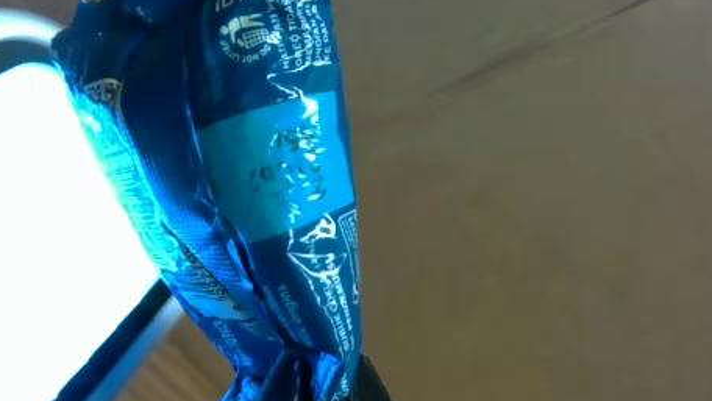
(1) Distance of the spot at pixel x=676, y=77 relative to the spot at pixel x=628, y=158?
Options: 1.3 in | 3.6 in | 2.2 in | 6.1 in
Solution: 1.3 in
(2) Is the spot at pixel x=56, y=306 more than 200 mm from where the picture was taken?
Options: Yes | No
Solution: No
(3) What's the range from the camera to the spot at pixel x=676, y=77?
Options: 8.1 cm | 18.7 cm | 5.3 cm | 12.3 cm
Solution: 18.7 cm
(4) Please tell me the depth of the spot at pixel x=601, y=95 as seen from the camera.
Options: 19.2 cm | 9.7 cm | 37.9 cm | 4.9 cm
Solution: 19.2 cm
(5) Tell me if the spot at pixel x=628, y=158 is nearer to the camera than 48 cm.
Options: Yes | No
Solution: Yes
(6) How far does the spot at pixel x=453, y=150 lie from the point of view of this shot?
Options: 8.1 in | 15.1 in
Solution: 8.1 in
